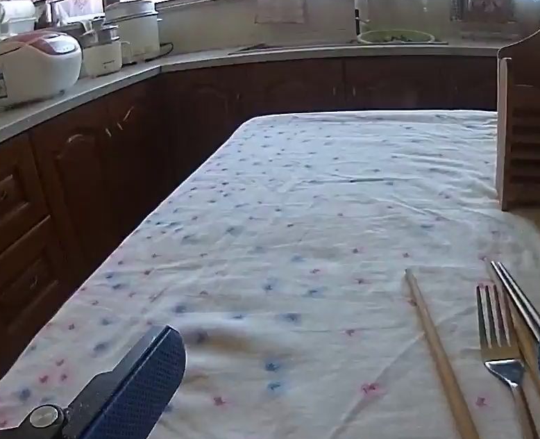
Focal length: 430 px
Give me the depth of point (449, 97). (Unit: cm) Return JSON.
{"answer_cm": 131.8}
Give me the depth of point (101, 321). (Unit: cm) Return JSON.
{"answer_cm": 31.8}
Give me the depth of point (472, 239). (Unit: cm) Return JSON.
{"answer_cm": 32.7}
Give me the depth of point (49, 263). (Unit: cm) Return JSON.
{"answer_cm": 99.6}
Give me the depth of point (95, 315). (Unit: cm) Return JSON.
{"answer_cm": 32.5}
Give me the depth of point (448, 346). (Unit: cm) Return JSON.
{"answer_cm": 22.5}
